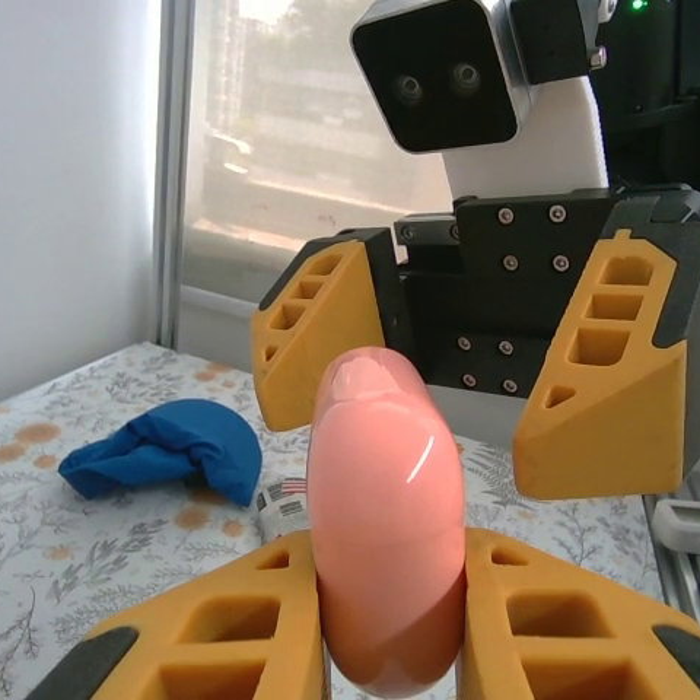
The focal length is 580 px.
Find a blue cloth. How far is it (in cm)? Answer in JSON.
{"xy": [188, 438], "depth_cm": 53.4}
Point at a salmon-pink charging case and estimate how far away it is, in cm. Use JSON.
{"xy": [385, 489], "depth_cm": 6.8}
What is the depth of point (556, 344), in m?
0.120
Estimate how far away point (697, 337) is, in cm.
11.5
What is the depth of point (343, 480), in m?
0.069
